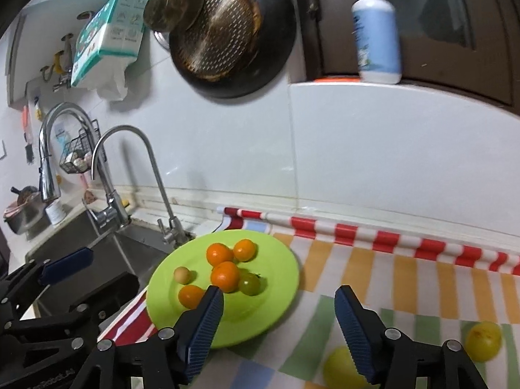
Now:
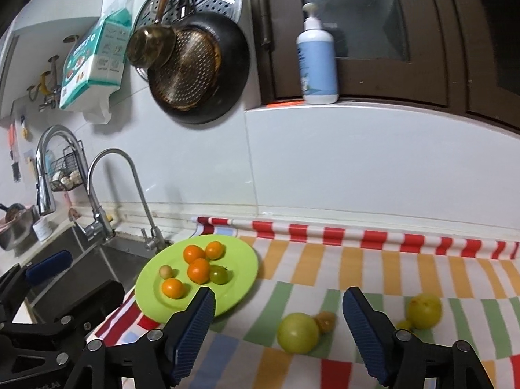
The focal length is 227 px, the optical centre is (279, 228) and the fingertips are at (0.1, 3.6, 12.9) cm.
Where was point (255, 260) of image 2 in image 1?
[294, 266]
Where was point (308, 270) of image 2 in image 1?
[357, 282]
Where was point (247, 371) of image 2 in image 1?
out of view
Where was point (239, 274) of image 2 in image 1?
[274, 283]
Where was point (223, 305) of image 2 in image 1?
[255, 324]
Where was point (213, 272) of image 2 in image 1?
[243, 280]
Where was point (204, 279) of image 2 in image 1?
[231, 288]
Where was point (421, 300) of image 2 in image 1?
[485, 332]
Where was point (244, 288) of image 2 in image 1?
[282, 303]
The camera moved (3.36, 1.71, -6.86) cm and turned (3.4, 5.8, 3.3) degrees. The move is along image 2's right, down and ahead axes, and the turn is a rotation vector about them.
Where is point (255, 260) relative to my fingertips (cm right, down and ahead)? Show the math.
Same point in image 1: (294, 266)
Lens distortion: small
Corrected for the turn = (294, 266) rotated by (-3.4, -5.8, -3.3) degrees = (274, 280)
Disparity in y = 280 - 260 = 20 px
Pixels from centre = 280 - 228 = 52 px
Depth = (focal length * move down - pixels from centre * move ahead) / disparity = (227 * 1.71 - 52 * (-6.86)) / 20 = (388.17 - (-356.72)) / 20 = 744.89 / 20 = 37.2 cm
Right of the camera = (x - centre x) * depth / focal length = (255 - 279) * 37.2 / 227 = -3.9 cm
Down from the camera = (y - centre y) * depth / focal length = (260 - 228) * 37.2 / 227 = 5.2 cm
From the fingertips = (right, down, depth) - fingertips = (-3.9, 5.2, 37.2) - (0.1, 3.6, 12.9) = (-4.0, 1.6, 24.3) cm
If I closed now, would that point be between the fingertips? no
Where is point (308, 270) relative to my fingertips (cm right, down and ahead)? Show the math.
Same point in image 1: (357, 282)
Lens distortion: too large to triangulate
Estimated depth ~ 36.2 cm
Right of the camera ~ 4.9 cm
Down from the camera ~ 6.8 cm
From the fingertips = (right, down, depth) - fingertips = (4.9, 6.8, 36.2) - (0.1, 3.6, 12.9) = (4.8, 3.2, 23.3) cm
If I closed now, would that point be between the fingertips? no
